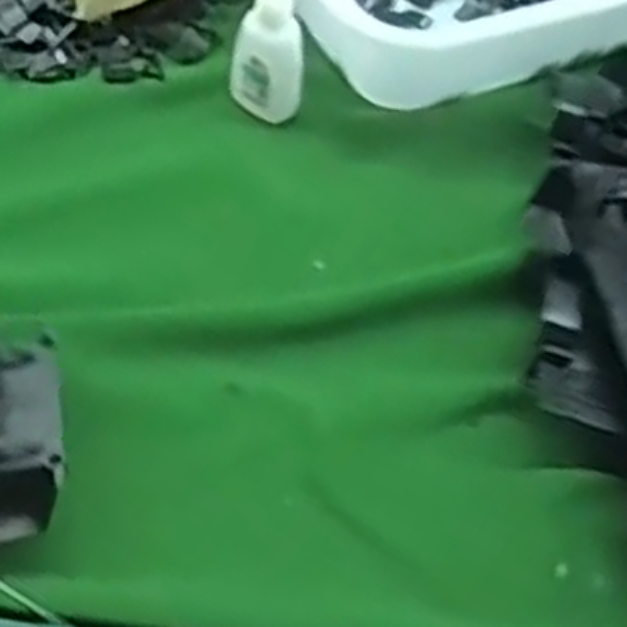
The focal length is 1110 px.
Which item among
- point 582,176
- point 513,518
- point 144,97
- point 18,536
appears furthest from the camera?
point 144,97

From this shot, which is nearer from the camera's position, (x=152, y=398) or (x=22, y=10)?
(x=152, y=398)

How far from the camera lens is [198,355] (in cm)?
42.7

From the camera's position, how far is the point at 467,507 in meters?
0.402

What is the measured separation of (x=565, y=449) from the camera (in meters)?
0.409

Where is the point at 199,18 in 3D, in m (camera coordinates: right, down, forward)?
(-0.057, -0.149, 0.558)

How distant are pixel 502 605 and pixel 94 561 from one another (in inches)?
5.46

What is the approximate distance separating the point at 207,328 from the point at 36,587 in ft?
0.404

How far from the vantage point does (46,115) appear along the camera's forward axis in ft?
1.666

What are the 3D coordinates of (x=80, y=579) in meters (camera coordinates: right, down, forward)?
(-0.078, 0.089, 0.367)

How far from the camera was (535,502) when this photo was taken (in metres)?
0.402

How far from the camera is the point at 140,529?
37.8 cm

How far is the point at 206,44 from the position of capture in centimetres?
54.9

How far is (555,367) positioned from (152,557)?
0.161m

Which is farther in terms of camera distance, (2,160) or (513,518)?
(2,160)

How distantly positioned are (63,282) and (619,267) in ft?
0.717

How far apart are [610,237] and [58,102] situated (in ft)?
0.838

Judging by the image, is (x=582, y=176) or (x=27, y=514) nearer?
(x=27, y=514)

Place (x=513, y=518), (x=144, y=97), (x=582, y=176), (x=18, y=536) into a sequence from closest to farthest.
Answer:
(x=18, y=536) < (x=513, y=518) < (x=582, y=176) < (x=144, y=97)

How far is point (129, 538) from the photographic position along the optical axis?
37.5 centimetres

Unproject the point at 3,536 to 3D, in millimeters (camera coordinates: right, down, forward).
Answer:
(-101, 73, 358)

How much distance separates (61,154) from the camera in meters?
0.494

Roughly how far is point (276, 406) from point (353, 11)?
196 mm
